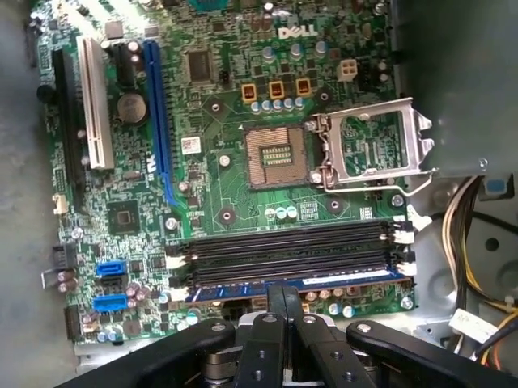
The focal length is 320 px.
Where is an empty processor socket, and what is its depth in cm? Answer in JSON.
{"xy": [275, 156], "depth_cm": 22.0}
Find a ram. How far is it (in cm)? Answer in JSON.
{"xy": [348, 280], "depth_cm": 19.4}
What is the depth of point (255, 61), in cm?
21.8
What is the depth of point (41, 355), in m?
0.201
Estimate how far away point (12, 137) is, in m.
0.196
